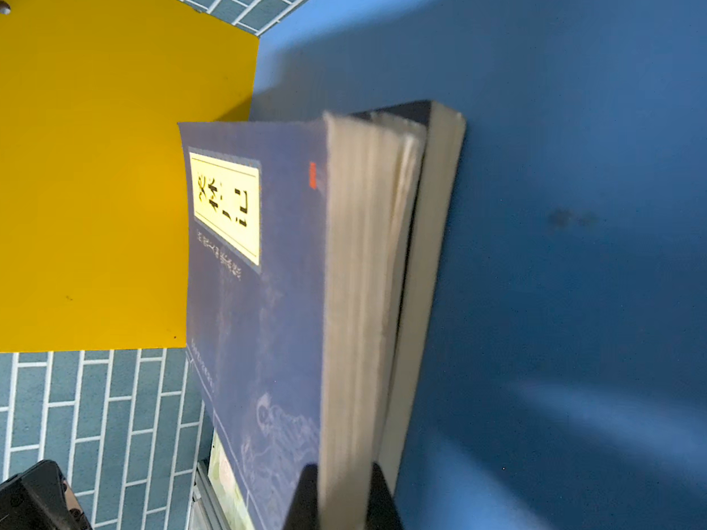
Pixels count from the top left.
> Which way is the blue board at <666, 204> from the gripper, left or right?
right
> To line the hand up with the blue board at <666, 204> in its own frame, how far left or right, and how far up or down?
6.4 cm to the right, then 6.4 cm up
